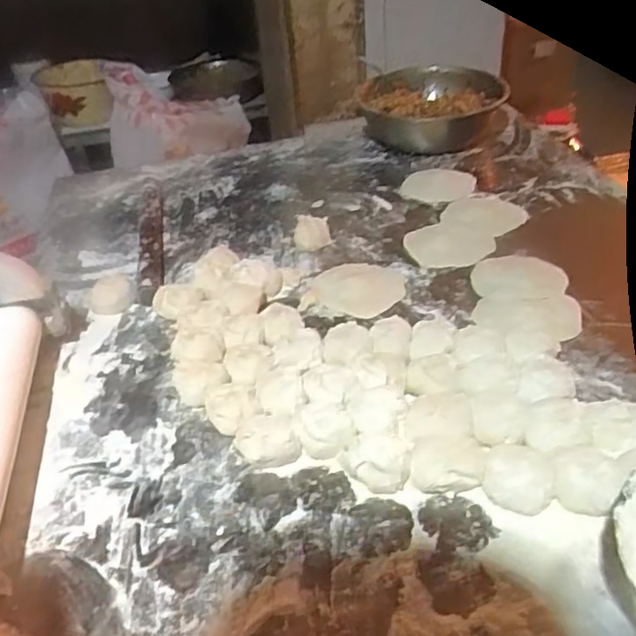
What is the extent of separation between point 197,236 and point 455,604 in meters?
0.584

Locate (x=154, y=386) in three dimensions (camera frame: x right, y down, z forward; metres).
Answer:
(-0.162, 0.068, 0.623)

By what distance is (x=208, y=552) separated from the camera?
1.566ft

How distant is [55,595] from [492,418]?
0.365 metres

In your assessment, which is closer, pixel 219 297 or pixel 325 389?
pixel 325 389

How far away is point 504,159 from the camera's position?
95.7 cm

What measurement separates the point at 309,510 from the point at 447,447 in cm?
12.1

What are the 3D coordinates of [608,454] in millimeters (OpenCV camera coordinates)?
(227, 107, 491)

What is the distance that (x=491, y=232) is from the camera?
2.543ft

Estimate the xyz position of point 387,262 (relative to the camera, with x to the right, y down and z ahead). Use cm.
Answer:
(8.4, -6.7, 76.0)

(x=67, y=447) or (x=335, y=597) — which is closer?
(x=335, y=597)

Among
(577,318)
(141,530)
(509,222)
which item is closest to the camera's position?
(141,530)

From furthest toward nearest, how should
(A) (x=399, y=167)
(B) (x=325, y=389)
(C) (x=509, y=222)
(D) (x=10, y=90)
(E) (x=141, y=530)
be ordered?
(D) (x=10, y=90)
(A) (x=399, y=167)
(C) (x=509, y=222)
(B) (x=325, y=389)
(E) (x=141, y=530)

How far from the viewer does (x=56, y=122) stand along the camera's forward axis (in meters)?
1.617

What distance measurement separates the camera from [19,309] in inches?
24.38

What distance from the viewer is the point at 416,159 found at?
955 mm

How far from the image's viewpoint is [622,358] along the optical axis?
1.966ft

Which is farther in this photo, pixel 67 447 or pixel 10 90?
pixel 10 90

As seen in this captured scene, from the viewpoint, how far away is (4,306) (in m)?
0.610

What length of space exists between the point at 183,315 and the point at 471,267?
0.331m

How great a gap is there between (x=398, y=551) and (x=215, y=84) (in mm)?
1370

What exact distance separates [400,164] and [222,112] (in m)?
0.691

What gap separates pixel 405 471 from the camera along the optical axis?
1.652 ft
